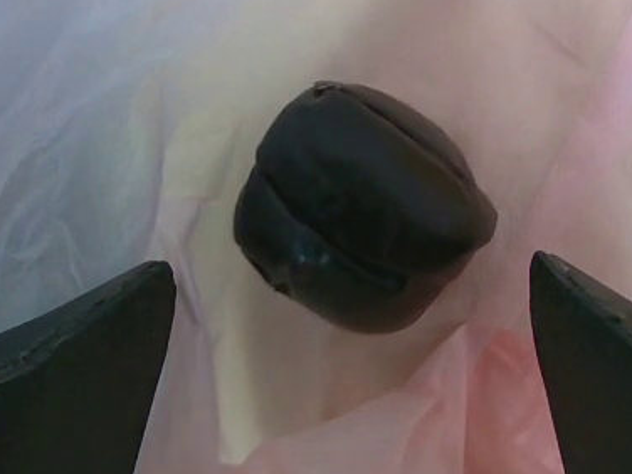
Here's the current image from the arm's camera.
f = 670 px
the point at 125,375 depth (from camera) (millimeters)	128
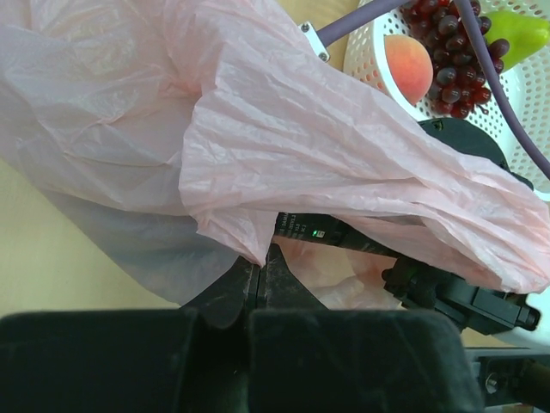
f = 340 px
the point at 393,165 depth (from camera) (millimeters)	114
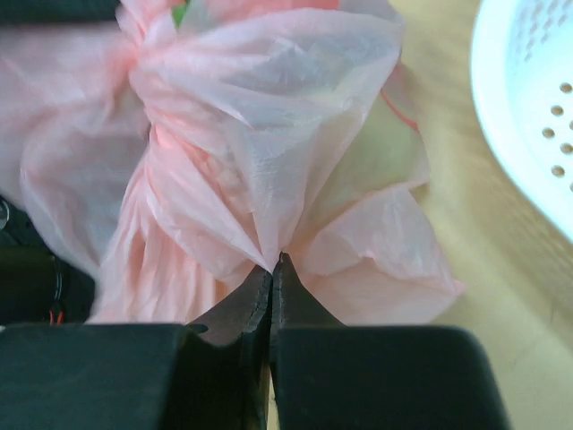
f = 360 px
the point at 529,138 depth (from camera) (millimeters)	181
